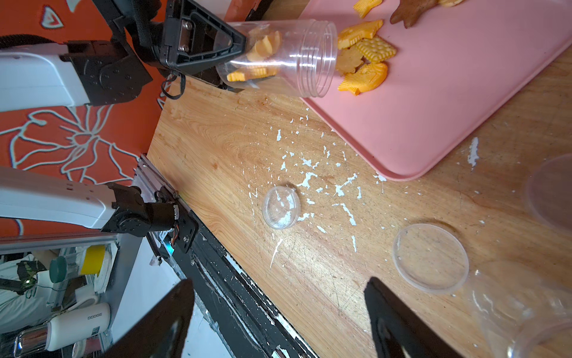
Please tell me if, in the camera image, the end effector must shift up or down to be aimed at the pink tray at pixel column 475, row 49.
Up
Would a 28 cm advance of the TCP along its approach vector fall short of the pink tray at pixel column 475, row 49? Answer yes or no.
No
In this wrist-cam shot, is the pink tray at pixel column 475, row 49 on the left or the right side of the fingers?
Right
how far forward must the claw go to be level with the lid at pixel column 430, row 255
Approximately 9.6 cm
Tell me the end-effector-frame translation to the jar at pixel column 287, row 63.
Right: 0.5 cm, up: 9.1 cm, forward: 15.8 cm
to reach the lid at pixel column 430, row 255 do the jaws go right? Answer yes or no.
Yes
